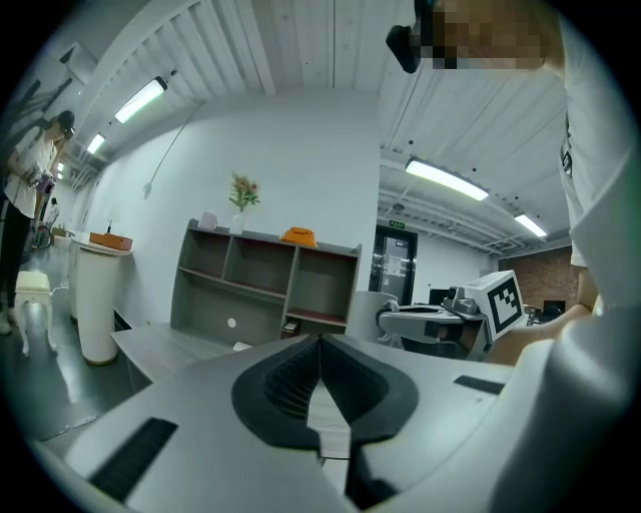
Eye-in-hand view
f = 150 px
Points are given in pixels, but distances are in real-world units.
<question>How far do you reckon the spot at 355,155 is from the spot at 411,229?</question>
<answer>300.0cm</answer>
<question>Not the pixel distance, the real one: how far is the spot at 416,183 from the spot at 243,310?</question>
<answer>269.7cm</answer>
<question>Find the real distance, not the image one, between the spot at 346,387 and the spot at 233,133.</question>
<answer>156.6cm</answer>
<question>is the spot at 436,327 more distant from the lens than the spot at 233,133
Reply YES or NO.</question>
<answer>NO</answer>
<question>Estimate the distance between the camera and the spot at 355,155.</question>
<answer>83.8cm</answer>
